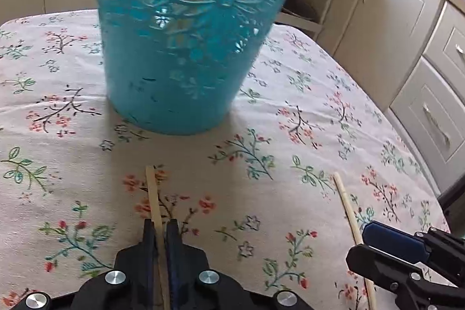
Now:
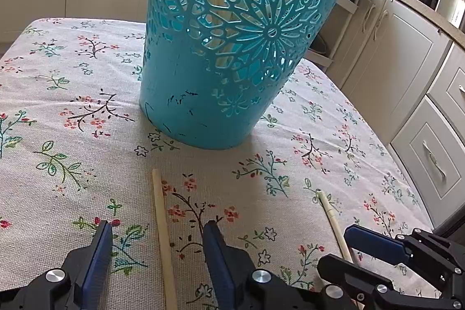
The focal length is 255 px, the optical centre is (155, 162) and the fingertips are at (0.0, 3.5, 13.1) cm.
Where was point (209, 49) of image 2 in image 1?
[157, 30]
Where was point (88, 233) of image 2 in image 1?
[54, 238]
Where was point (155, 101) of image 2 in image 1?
[117, 91]
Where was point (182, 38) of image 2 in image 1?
[127, 22]
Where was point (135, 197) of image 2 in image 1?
[101, 196]
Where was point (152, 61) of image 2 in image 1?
[107, 50]
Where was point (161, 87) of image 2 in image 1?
[119, 76]
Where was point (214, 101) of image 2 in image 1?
[175, 84]
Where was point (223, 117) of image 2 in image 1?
[190, 100]
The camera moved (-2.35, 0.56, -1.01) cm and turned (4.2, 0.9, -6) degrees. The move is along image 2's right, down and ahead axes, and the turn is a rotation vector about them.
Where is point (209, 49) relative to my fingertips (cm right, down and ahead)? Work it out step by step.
Same point in image 1: (157, 30)
Lens distortion: significant, but it mostly cancels in the depth
Corrected for the turn = (157, 30) rotated by (-4.2, -0.9, 6) degrees = (165, 54)
Parallax in x = 165 − 209 = -44 px
Pixels from centre = 165 − 155 = 10 px
Depth = (focal length × move right − pixels from centre × move ahead) ÷ parallax = (255 × (-2.35) − 10 × (-1.01)) ÷ (-44) = (-599.25 − (-10.1)) ÷ (-44) = -589.15 ÷ (-44) = 13.4 cm
Right of the camera ≈ 3.1 cm
Down from the camera ≈ -6.5 cm
From the fingertips = (right, down, depth) − fingertips = (3.1, -6.5, 13.4) − (0.0, 3.5, 13.1) = (3.1, -10.0, 0.3) cm
Would closing now pinch that exact spot? no
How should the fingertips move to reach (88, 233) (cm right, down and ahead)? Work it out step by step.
Same point in image 1: (54, 238)
Lens distortion: too large to triangulate
Depth by eye ≈ 12.8 cm
Right of the camera ≈ -3.5 cm
Down from the camera ≈ 3.7 cm
From the fingertips = (right, down, depth) − fingertips = (-3.5, 3.7, 12.8) − (0.0, 3.5, 13.1) = (-3.5, 0.2, -0.3) cm
Would closing now pinch that exact spot? maybe
